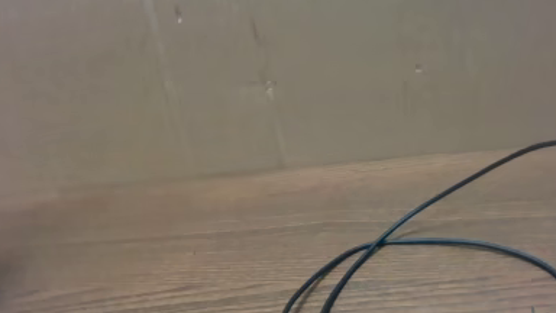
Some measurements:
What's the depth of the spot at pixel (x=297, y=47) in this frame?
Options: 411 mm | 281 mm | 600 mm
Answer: 600 mm
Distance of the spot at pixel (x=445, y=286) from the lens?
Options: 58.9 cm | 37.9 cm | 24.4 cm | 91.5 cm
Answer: 37.9 cm
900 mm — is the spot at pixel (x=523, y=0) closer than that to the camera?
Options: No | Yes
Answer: Yes
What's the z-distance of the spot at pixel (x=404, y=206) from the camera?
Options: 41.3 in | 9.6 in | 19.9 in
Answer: 19.9 in
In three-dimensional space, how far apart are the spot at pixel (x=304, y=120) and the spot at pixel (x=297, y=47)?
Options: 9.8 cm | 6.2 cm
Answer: 9.8 cm
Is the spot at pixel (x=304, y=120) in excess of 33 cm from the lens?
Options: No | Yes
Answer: Yes
